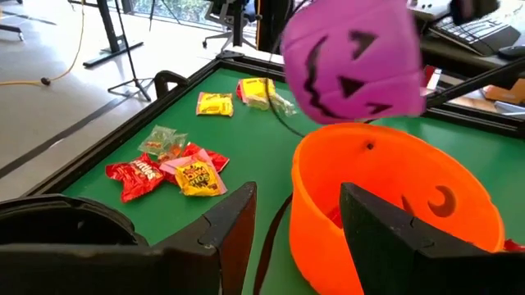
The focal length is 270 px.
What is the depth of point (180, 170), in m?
0.369
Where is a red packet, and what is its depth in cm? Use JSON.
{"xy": [141, 175], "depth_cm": 37.1}
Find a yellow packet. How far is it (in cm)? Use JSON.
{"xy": [214, 103], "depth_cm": 54.4}
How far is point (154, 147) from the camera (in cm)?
42.5
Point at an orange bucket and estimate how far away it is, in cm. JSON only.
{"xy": [367, 155], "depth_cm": 30.9}
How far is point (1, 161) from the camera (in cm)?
150.9
